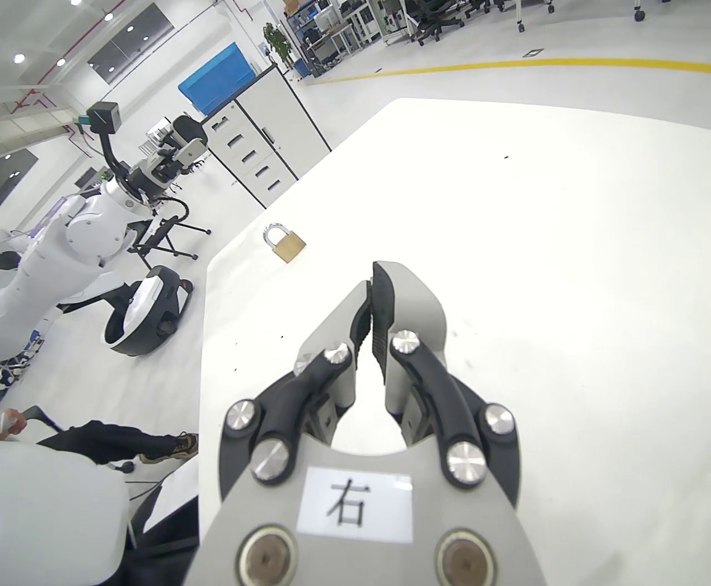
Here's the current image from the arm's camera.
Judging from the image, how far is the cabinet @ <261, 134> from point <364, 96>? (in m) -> ~2.48 m
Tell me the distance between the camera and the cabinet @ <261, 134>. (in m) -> ~1.90 m
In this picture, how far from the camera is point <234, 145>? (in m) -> ~1.86 m
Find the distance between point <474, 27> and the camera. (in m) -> ~3.28 m
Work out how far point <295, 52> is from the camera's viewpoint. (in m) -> ~5.55 m
